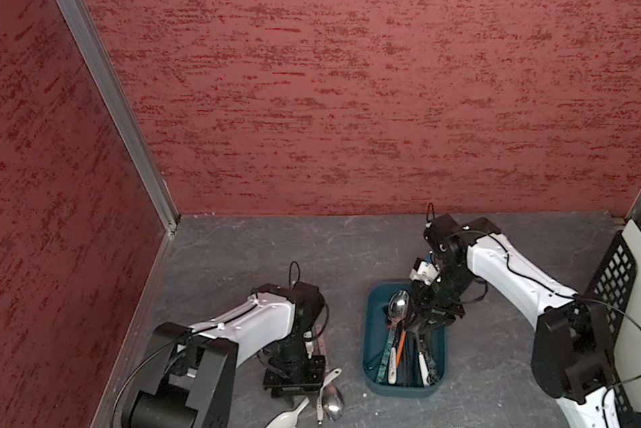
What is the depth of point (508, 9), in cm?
86.5
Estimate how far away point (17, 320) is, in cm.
74.5
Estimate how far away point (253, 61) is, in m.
0.94
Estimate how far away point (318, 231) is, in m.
1.21
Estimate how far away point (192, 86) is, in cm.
98.9
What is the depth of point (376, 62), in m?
0.94
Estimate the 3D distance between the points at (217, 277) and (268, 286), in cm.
42.9
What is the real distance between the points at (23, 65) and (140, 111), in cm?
28.1
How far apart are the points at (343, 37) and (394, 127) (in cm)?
22.2
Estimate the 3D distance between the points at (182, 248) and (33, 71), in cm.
48.5
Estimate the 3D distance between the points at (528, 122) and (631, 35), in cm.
24.0
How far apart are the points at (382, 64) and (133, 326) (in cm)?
78.2
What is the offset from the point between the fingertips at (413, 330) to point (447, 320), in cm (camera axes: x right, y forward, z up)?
5.9, -5.7, 2.8
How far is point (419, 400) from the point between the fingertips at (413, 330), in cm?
13.2
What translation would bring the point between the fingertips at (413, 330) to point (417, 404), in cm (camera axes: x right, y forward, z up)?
0.4, -3.3, -13.6
